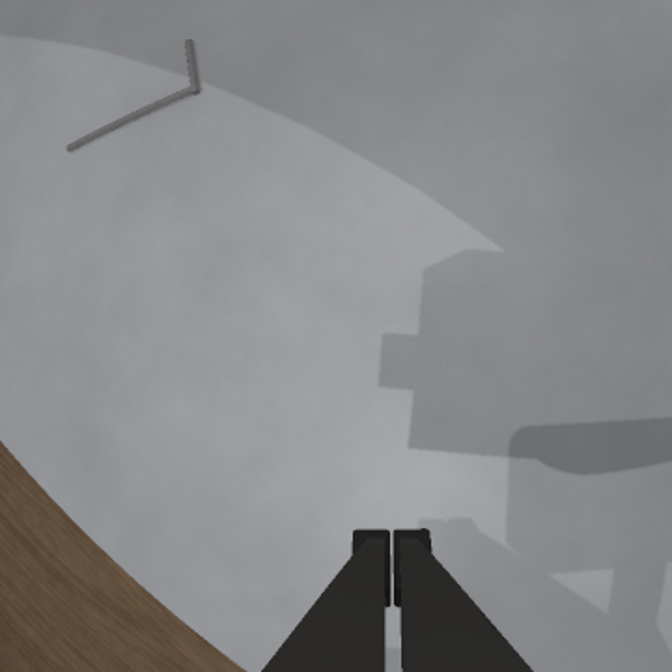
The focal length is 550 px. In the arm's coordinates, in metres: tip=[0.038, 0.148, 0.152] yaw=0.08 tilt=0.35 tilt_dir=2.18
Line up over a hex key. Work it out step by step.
Hex key: pixel (150, 107)
Where the gripper would land: (421, 468)
Offset right in the image ≈ -0.118 m
Offset up in the image ≈ 0.151 m
Image right, in the arm's axes = (cos(yaw), sin(yaw)) = (cos(0.08), sin(0.08)) = (0.997, 0.080)
Image up, in the arm's axes = (-sin(yaw), cos(yaw)) = (-0.080, 0.997)
Move = offset right × image right + offset up × image up = -0.118 × (0.997, 0.080) + 0.151 × (-0.080, 0.997) = (-0.130, 0.141) m
Goal = tip + move = (0.038, 0.148) + (-0.130, 0.141) = (-0.092, 0.289) m
Length of the move = √((-0.130)² + 0.141²) = 0.192 m
Already lined up (within 0.02 m)? 0.192 ≥ 0.02, so no
